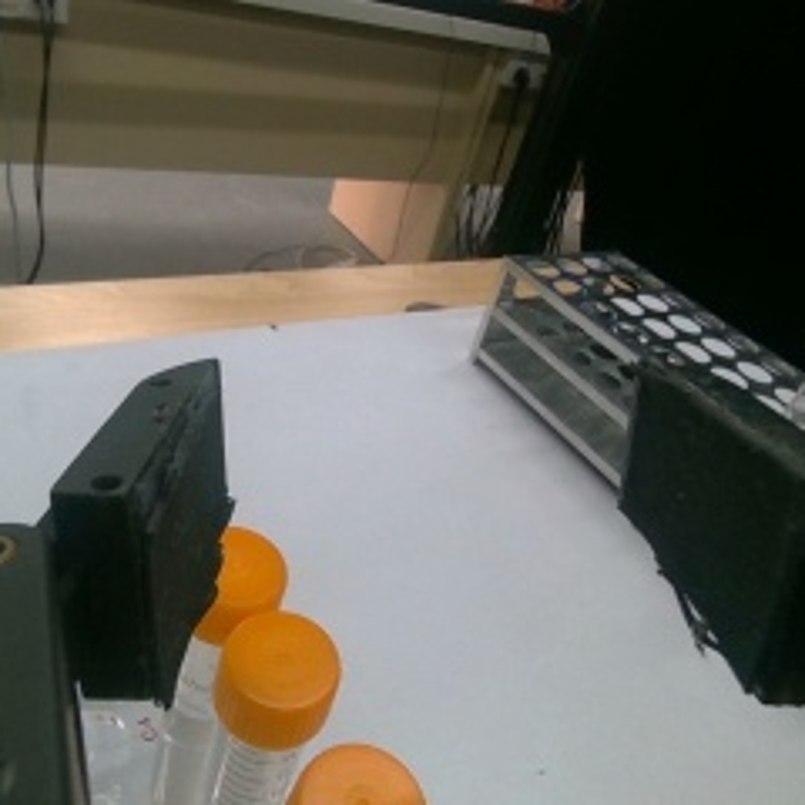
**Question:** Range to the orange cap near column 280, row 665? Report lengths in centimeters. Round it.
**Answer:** 12

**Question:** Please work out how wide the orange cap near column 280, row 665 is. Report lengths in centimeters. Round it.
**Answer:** 2

